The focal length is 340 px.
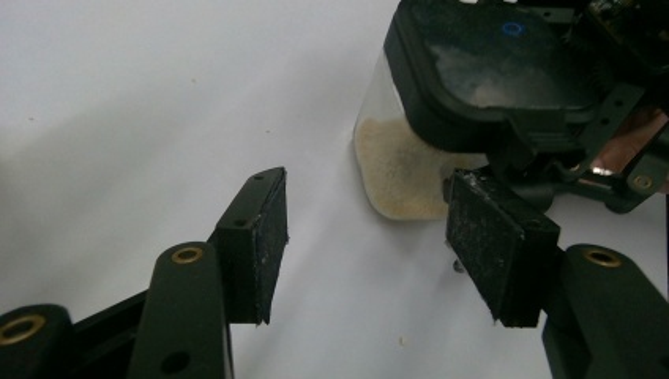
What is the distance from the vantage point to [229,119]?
0.661 ft

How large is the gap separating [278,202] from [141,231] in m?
0.10

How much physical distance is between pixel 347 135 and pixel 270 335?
0.13 m

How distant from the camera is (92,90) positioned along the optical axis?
187mm

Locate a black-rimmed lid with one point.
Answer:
(505, 75)

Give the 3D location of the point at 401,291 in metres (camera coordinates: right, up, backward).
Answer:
(0.036, -0.054, -0.182)

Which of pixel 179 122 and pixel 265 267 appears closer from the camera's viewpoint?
pixel 265 267

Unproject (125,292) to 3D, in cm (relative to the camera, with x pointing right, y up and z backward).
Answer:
(-9.1, -4.5, -14.7)

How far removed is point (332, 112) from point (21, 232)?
0.17m

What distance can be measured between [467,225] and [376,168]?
90 mm

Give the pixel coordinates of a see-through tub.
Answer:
(399, 169)

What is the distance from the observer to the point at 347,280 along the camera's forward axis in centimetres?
17.7

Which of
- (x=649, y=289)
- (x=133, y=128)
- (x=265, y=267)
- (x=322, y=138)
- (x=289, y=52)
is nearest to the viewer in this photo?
(x=649, y=289)

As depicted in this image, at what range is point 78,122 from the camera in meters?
0.18

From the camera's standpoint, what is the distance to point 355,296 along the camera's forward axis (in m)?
0.17

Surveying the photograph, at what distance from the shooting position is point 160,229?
6.42 inches

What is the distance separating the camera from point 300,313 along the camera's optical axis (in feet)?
0.53

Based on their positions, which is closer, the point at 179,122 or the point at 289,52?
the point at 179,122

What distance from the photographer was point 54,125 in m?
0.17
